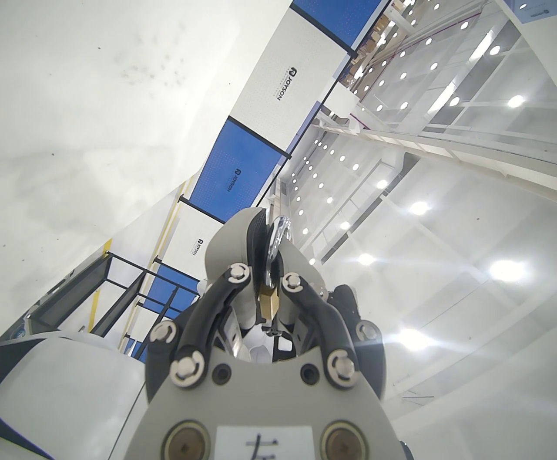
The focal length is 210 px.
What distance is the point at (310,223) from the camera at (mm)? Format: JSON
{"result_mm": 11097}

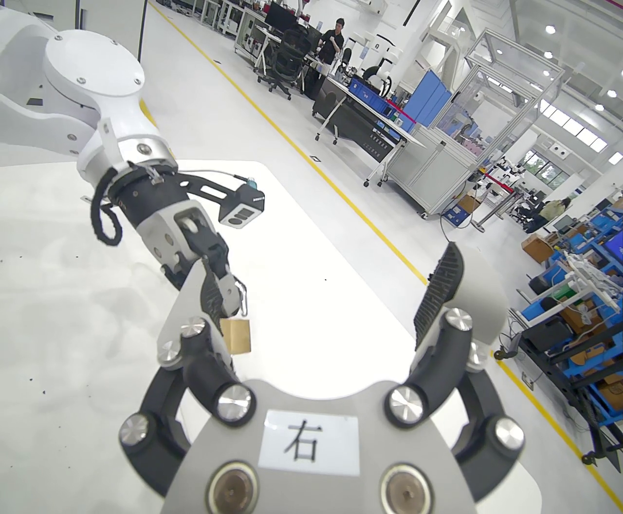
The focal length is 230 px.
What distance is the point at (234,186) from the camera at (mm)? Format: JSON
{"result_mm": 554}

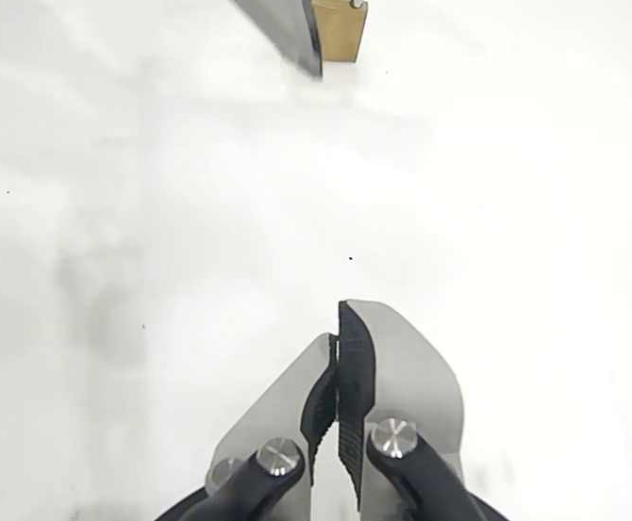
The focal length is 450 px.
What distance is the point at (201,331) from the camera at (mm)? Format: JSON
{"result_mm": 193}

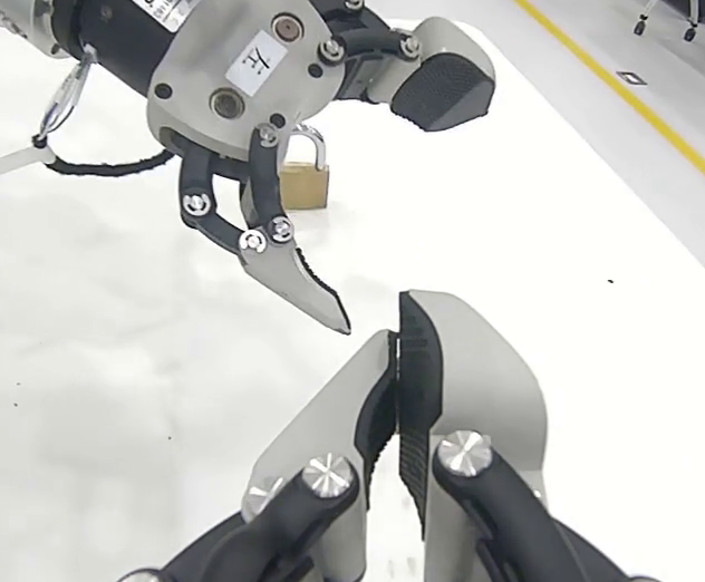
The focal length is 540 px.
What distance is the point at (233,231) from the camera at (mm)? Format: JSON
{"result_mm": 213}

